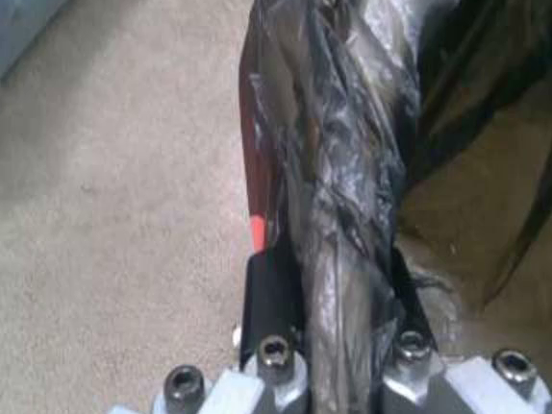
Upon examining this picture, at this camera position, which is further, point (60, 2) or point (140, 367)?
point (60, 2)

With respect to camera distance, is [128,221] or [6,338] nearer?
[6,338]

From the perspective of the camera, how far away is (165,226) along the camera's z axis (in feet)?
1.75

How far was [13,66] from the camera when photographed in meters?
0.57

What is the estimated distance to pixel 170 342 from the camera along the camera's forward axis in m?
0.47

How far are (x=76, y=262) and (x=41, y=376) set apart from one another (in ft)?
0.31

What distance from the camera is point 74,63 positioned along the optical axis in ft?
1.94

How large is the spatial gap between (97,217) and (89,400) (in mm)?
154

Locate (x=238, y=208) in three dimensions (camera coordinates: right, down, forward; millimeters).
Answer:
(-47, 2, 572)

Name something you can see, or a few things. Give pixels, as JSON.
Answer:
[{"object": "dark bag liner", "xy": [338, 189]}]

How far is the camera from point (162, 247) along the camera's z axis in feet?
1.71

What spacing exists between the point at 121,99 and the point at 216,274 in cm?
21.2

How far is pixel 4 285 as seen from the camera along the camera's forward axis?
17.75 inches

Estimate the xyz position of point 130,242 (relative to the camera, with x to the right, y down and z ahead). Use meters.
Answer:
(-0.160, 0.029, 0.513)

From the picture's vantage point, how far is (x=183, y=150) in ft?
1.92

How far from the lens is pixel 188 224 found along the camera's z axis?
54.4 centimetres

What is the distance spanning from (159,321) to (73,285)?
8.9 centimetres
